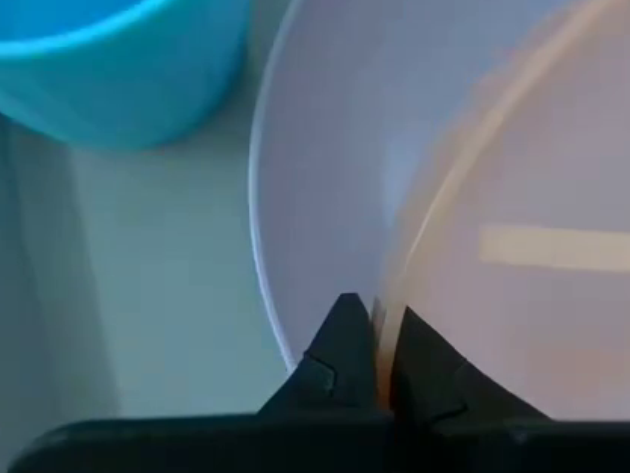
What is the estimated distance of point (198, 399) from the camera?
0.563ft

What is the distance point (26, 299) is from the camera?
16.1cm

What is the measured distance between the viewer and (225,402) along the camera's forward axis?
173 mm

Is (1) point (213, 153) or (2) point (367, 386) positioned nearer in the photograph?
(2) point (367, 386)

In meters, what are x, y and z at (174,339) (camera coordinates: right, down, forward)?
(-0.048, 0.036, 0.172)

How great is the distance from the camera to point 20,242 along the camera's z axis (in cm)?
16.3

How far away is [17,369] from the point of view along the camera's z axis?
155mm

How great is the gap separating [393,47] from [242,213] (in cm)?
8.1

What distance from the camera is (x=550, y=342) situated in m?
0.12

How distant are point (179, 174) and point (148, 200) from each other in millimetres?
14

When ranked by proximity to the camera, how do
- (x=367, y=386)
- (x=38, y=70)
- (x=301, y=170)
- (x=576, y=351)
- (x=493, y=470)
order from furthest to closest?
1. (x=301, y=170)
2. (x=576, y=351)
3. (x=38, y=70)
4. (x=367, y=386)
5. (x=493, y=470)

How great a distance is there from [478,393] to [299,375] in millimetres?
24

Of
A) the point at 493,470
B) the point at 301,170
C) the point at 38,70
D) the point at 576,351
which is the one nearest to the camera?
the point at 493,470

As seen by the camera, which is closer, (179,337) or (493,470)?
(493,470)

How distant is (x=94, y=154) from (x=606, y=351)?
170 mm

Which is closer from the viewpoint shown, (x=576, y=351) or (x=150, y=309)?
(x=576, y=351)

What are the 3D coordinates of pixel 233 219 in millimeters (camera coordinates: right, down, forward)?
(-29, -6, 176)

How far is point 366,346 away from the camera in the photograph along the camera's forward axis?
7.9cm

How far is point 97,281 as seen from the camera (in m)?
0.17

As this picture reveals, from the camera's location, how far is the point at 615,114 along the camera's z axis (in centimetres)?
10.7

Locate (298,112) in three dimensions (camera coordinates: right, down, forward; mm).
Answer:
(-5, -42, 166)

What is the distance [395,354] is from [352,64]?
12.1cm

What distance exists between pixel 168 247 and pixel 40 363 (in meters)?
0.06
